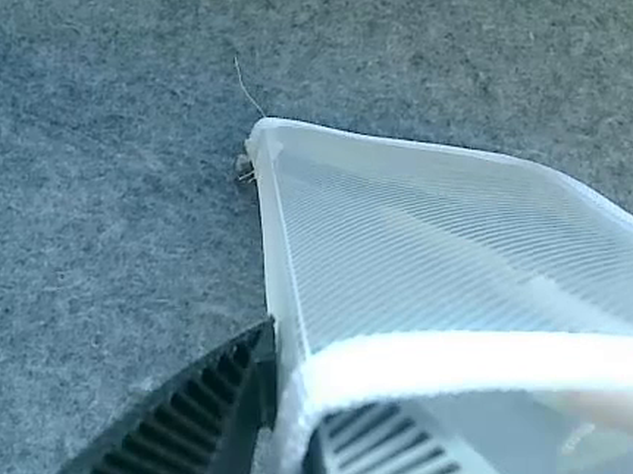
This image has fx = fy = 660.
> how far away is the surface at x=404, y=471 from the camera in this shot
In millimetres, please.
95
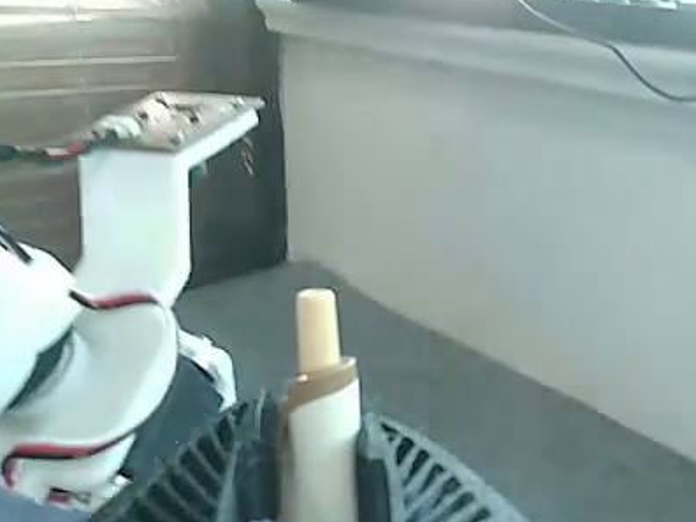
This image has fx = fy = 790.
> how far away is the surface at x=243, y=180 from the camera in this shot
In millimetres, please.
776
